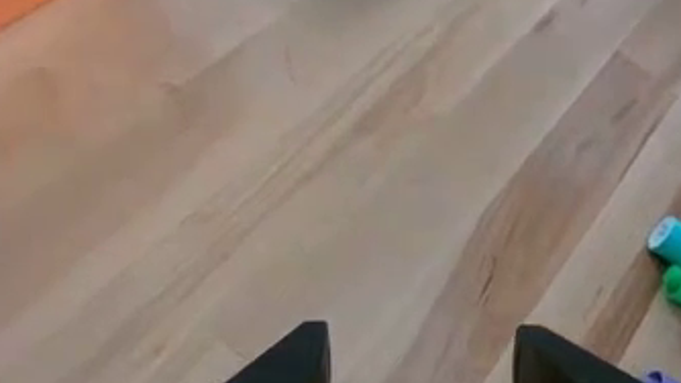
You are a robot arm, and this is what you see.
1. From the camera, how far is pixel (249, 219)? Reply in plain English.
Maybe 27.1 centimeters.
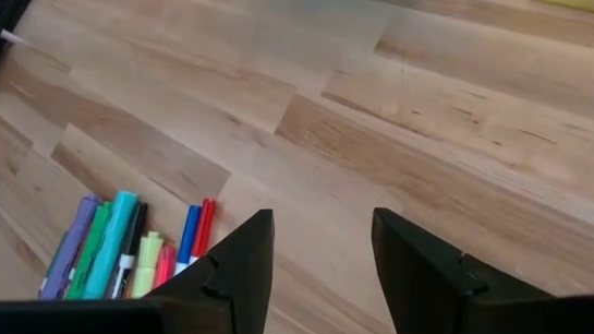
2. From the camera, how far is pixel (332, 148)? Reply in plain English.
Maybe 27.4 centimeters.
